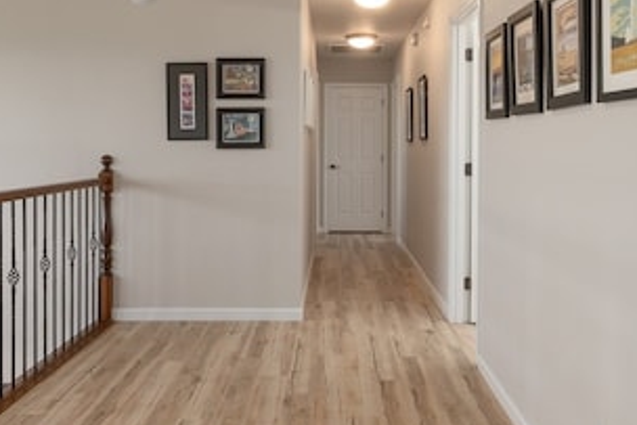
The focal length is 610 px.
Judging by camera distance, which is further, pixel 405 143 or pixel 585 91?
pixel 405 143

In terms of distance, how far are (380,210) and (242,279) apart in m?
4.41

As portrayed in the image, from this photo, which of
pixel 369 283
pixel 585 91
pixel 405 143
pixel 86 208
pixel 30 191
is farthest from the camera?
pixel 405 143

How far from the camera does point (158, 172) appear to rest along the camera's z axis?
431cm

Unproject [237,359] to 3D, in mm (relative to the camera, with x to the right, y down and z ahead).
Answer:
(-451, 818, 3574)

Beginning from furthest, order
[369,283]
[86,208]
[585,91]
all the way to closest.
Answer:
1. [369,283]
2. [86,208]
3. [585,91]

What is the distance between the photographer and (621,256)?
5.54ft

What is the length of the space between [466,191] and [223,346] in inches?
76.0

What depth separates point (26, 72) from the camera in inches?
168

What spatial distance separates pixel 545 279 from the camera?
91.6 inches

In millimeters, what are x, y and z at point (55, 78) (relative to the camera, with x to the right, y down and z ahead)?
(-1827, -948, 4271)

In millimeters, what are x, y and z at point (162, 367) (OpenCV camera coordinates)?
(-842, 828, 3443)

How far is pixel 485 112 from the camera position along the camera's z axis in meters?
3.29

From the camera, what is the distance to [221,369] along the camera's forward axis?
340 cm

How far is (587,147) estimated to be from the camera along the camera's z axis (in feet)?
6.38

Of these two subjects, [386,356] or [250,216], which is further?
[250,216]

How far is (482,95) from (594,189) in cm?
159

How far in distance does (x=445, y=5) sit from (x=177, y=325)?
9.78ft

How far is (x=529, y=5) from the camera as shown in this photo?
8.05 ft

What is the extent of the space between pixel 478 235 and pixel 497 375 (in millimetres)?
779

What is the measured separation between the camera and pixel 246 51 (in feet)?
13.9

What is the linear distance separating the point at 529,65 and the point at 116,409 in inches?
93.5

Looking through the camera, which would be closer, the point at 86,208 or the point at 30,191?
the point at 30,191
